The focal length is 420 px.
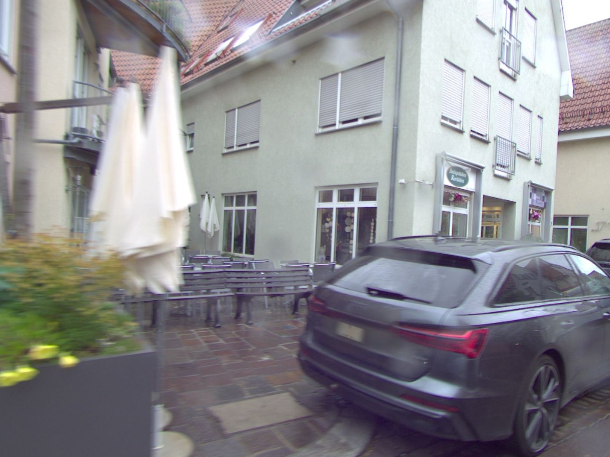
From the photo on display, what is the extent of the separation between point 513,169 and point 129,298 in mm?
12120

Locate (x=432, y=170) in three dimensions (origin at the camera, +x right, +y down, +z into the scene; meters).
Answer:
(2.87, -1.25, 9.34)

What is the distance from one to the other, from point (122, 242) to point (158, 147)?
54 centimetres

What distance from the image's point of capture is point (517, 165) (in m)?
12.3

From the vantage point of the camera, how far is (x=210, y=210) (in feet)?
48.3

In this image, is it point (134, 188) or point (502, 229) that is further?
point (502, 229)

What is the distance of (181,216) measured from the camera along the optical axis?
247cm

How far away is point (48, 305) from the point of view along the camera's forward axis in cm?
237

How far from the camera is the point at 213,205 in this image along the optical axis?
49.7 ft

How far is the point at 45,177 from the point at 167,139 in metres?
5.87

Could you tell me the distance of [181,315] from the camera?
7039 mm

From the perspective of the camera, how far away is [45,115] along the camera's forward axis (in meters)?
5.65

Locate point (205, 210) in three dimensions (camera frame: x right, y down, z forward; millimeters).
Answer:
(-3488, -591, 15010)

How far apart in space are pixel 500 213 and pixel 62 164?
11.3 metres

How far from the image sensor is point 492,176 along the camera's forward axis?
37.2ft

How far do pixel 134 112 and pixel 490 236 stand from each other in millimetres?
11945

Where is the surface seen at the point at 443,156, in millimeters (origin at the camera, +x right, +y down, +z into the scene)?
(3215, -1601, 9642)

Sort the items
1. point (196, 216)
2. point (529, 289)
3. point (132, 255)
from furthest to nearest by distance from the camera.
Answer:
point (196, 216)
point (529, 289)
point (132, 255)

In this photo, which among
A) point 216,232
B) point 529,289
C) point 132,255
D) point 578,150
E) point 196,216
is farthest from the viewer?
point 578,150

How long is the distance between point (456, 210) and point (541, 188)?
15.1 ft

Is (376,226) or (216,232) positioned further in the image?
(216,232)

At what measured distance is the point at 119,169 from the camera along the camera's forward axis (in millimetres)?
2846

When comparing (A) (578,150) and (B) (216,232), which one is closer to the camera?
(B) (216,232)
